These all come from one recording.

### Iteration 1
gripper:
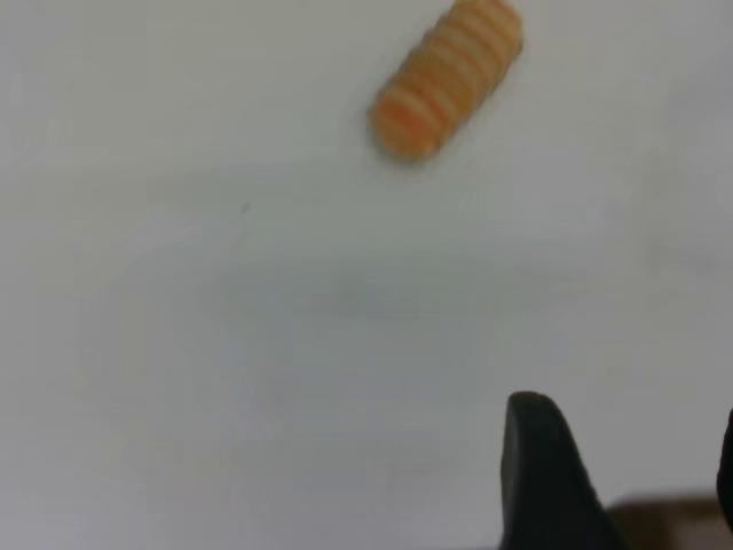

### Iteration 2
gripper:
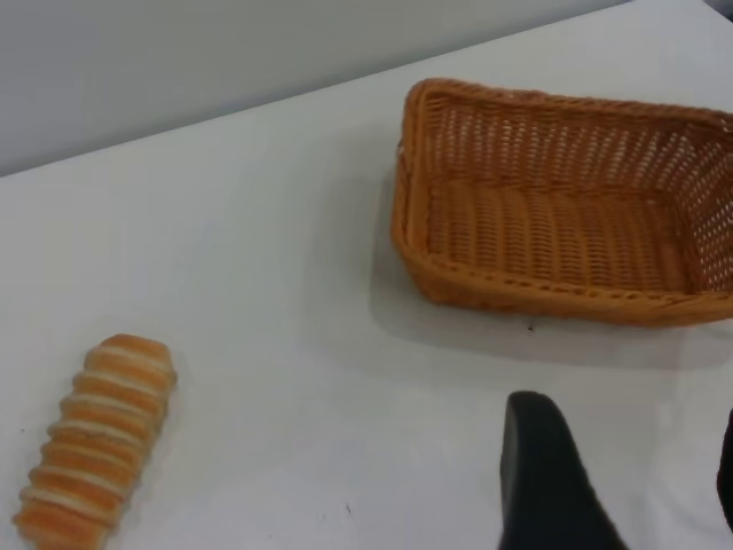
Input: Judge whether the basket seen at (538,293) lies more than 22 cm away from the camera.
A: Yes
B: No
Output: A
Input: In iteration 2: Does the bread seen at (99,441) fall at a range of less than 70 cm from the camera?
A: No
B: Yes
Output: B
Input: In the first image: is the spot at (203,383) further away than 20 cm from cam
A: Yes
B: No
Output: A
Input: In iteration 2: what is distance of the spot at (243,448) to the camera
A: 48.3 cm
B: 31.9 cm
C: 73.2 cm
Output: A
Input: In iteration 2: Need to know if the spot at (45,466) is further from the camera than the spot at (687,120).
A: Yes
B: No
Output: B
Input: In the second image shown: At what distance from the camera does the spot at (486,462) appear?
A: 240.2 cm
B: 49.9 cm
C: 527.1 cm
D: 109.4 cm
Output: B
